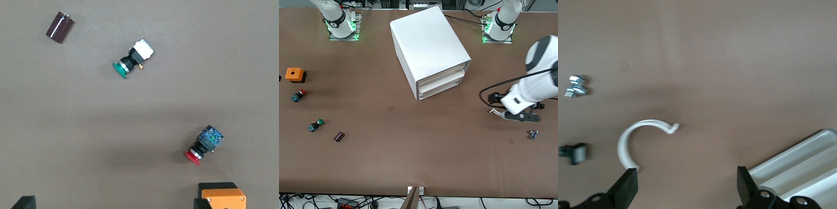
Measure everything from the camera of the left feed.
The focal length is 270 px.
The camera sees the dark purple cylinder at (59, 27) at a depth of 0.497 meters.
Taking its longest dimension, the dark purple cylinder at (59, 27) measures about 0.054 meters.
